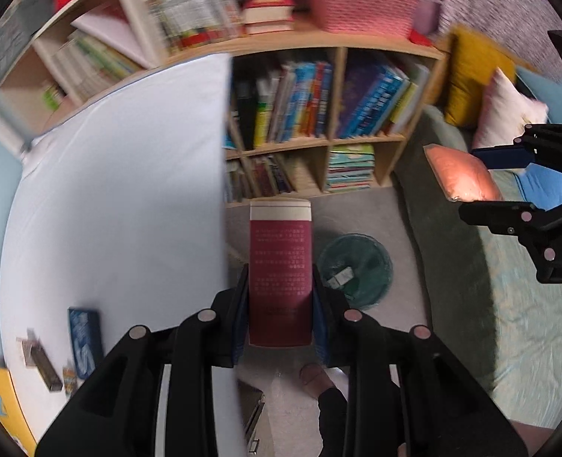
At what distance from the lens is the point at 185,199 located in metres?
0.225

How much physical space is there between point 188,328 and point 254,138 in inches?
26.85

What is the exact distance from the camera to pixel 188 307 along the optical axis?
0.186m

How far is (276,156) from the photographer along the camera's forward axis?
80.2 cm

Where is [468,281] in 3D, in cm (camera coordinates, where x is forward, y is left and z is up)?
(54.8, -61.1, -18.0)

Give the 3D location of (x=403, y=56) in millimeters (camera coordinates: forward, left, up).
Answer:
(466, -370, 510)

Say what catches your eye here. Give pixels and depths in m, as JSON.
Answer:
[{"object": "round green bin", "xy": [368, 262], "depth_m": 0.774}, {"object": "bookshelf", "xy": [316, 143], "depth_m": 0.702}, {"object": "dark red carton", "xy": [281, 269], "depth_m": 0.096}, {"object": "orange bag", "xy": [459, 172], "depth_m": 0.103}, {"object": "white tabletop", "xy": [122, 194], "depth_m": 0.236}]

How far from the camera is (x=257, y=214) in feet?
0.332

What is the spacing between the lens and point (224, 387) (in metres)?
0.160

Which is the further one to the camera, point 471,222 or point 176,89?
point 176,89

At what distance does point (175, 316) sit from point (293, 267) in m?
0.148

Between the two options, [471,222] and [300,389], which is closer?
[471,222]

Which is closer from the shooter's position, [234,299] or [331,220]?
[234,299]

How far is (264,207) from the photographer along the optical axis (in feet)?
0.335

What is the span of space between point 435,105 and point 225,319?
1001 millimetres

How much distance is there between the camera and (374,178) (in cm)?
105.0

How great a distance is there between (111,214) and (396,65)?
78.0cm

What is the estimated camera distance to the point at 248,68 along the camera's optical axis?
0.573m
